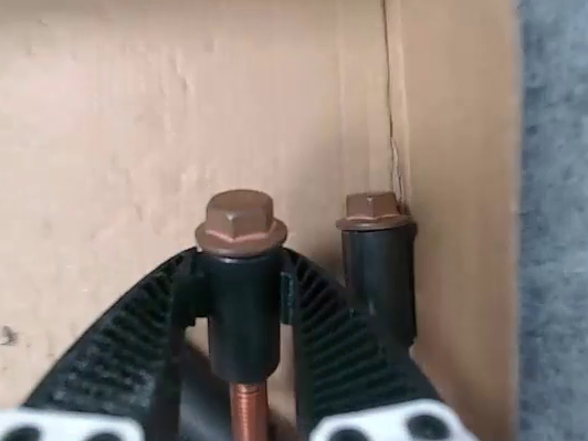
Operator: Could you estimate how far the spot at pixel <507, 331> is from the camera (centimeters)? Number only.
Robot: 12.3
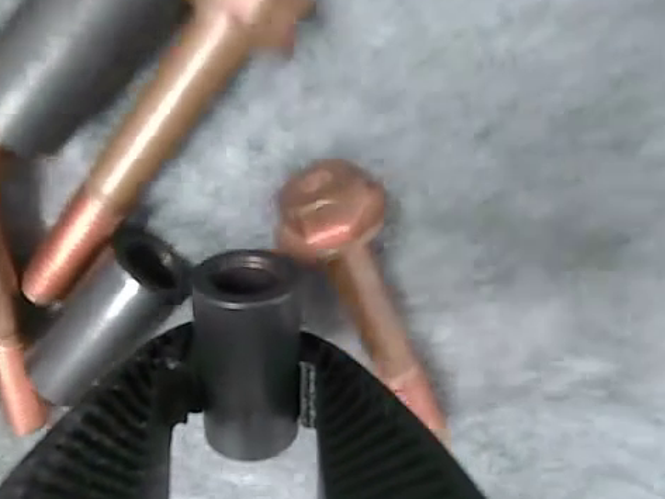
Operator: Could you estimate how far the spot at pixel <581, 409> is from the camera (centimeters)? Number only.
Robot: 14.8
